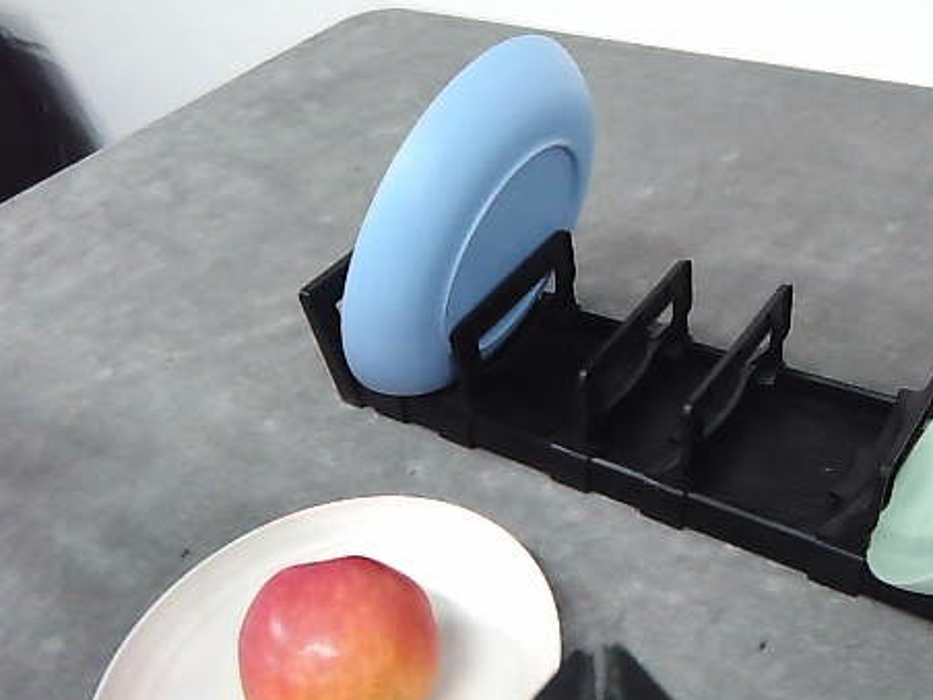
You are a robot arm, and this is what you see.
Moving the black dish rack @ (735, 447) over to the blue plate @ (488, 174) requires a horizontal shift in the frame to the left.
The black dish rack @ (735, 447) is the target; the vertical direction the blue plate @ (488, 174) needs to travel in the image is down.
